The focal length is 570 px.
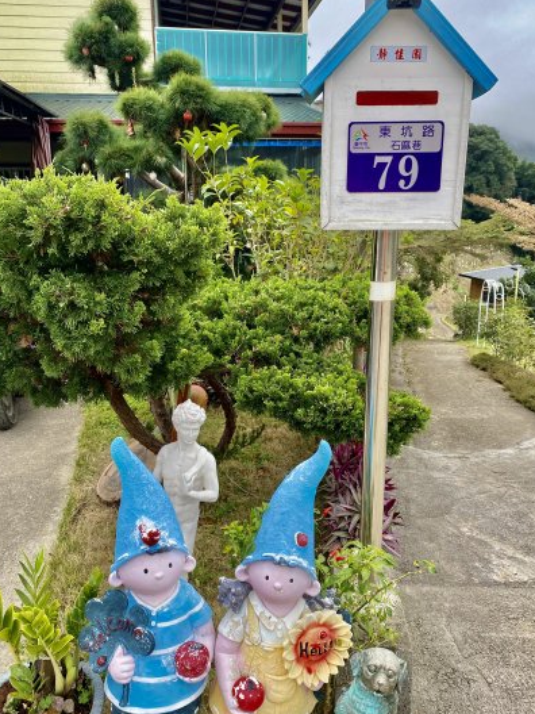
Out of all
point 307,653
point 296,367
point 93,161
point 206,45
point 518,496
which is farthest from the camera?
point 206,45

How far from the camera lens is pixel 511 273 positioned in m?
16.8

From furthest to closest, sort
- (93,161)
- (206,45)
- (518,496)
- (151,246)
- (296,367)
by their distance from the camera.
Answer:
(206,45), (93,161), (518,496), (296,367), (151,246)

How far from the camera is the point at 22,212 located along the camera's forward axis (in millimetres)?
2368

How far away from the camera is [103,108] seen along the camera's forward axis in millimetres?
11065

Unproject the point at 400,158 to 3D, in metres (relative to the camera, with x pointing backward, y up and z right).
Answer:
(-2.14, 0.74, 0.50)

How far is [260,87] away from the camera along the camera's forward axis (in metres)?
11.2

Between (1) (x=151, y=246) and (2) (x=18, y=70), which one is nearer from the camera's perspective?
(1) (x=151, y=246)

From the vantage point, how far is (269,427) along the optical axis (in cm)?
586

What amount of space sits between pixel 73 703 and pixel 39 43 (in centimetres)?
1247

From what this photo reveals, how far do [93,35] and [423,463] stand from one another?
6.27 meters

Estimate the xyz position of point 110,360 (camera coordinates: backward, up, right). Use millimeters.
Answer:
(-2696, -17, -749)

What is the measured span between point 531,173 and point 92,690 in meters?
37.5

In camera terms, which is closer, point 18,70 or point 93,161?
point 93,161

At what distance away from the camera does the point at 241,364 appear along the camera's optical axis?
11.7 ft

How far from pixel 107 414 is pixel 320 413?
3697 millimetres

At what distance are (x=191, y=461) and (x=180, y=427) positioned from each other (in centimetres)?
19

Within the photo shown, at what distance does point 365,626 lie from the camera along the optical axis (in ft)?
8.01

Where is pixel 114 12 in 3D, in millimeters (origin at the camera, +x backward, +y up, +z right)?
(-6993, 4165, -1861)

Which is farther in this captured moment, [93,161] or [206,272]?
[93,161]

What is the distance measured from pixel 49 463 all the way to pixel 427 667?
3.82 meters

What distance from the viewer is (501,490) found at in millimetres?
4940

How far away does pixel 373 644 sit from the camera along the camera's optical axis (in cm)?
239
